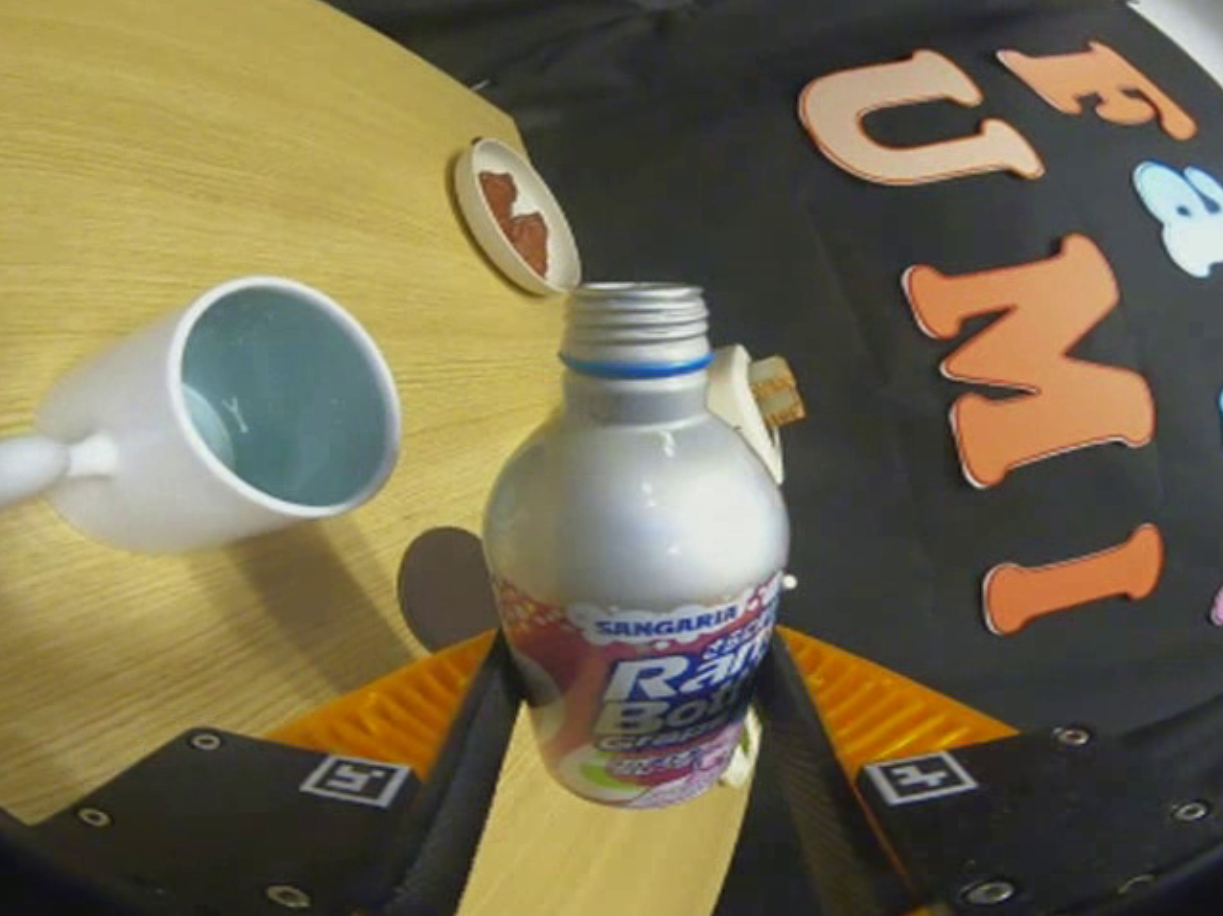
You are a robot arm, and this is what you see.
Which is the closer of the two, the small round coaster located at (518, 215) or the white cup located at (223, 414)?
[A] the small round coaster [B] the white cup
B
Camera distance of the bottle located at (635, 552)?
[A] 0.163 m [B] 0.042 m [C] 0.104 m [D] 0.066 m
C
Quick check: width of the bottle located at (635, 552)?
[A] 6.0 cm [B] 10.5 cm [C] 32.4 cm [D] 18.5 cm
A
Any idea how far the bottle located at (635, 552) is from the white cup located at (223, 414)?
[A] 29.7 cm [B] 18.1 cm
B
